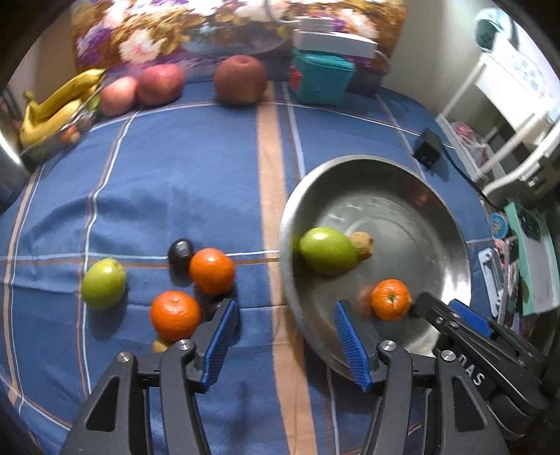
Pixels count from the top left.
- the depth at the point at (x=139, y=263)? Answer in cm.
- 16.6 cm.
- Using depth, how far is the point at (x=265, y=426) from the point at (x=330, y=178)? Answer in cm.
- 23.8 cm.
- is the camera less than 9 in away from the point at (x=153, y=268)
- Yes.
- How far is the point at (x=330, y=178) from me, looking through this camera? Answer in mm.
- 200 mm.
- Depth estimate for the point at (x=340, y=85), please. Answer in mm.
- 247 mm.
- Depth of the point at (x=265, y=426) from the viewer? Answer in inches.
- 5.3 in.
